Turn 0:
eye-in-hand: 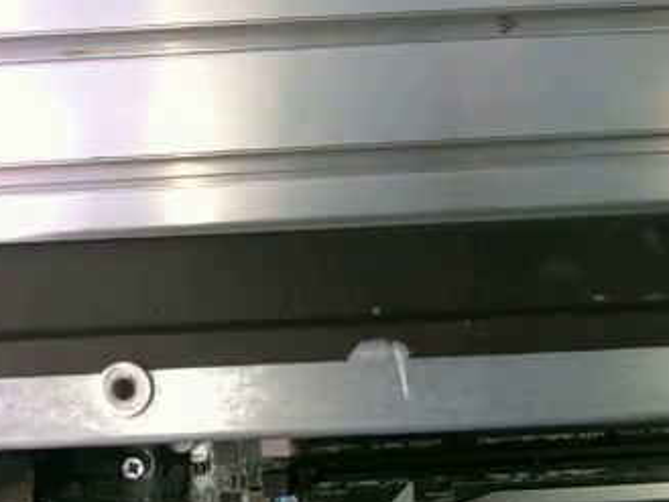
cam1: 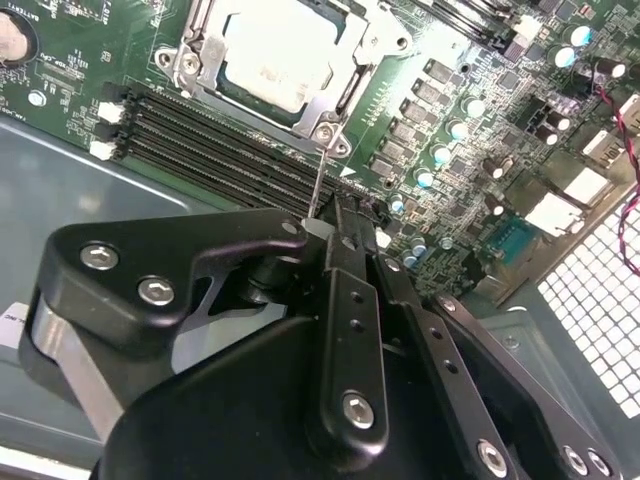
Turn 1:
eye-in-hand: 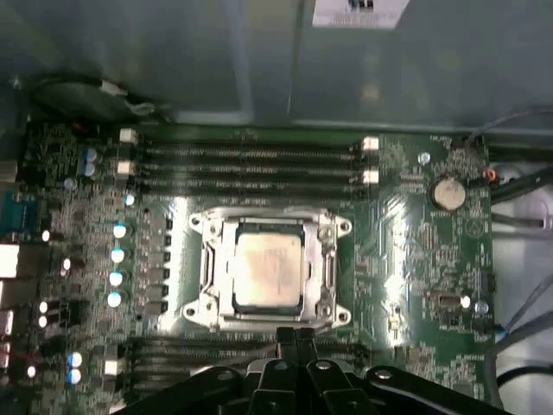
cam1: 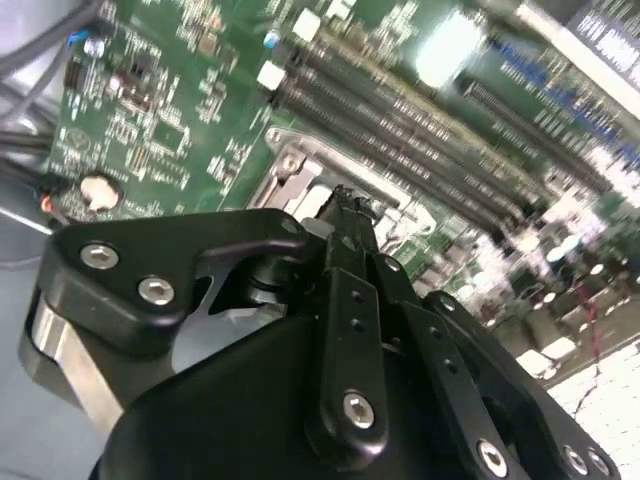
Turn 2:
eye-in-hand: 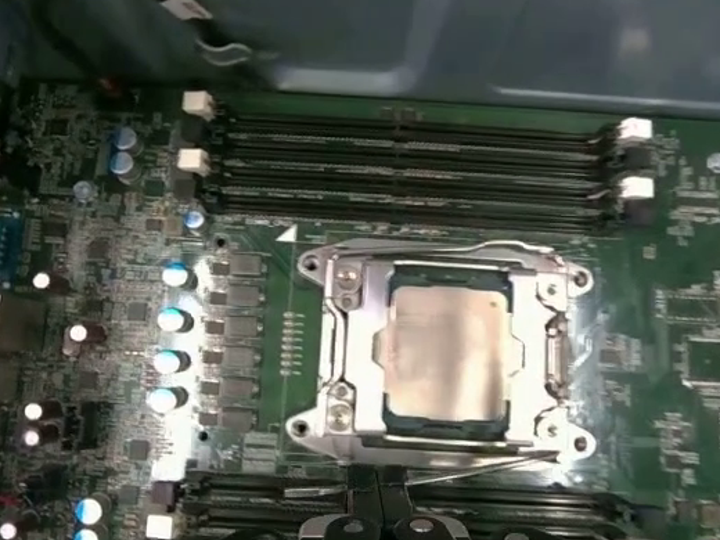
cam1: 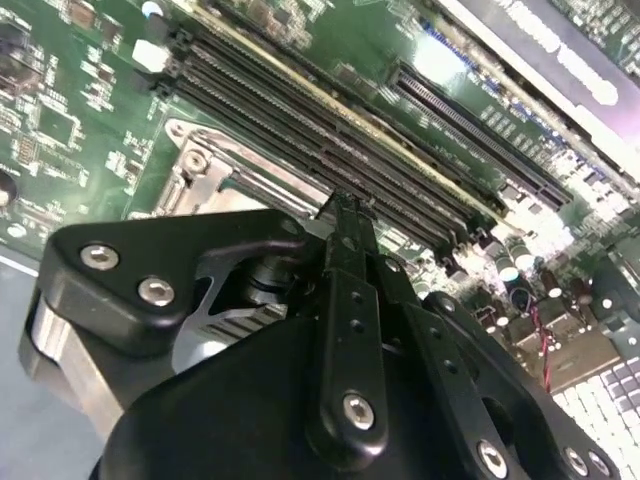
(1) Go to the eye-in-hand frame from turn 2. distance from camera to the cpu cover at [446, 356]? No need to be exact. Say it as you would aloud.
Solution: eighteen centimetres
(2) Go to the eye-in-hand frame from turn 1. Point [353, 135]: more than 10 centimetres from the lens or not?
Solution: yes
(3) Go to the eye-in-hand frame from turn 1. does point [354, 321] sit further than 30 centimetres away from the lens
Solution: no
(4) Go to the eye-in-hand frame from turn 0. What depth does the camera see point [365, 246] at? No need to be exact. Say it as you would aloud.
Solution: seven centimetres
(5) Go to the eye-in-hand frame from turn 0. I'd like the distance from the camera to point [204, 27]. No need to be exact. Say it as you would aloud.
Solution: twenty-five centimetres
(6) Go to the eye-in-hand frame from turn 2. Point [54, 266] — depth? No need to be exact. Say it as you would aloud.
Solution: nineteen centimetres
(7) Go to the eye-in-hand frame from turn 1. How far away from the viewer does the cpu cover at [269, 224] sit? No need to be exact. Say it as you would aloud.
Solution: twenty-one centimetres
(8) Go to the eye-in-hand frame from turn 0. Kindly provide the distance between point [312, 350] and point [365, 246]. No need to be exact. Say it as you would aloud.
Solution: one centimetre
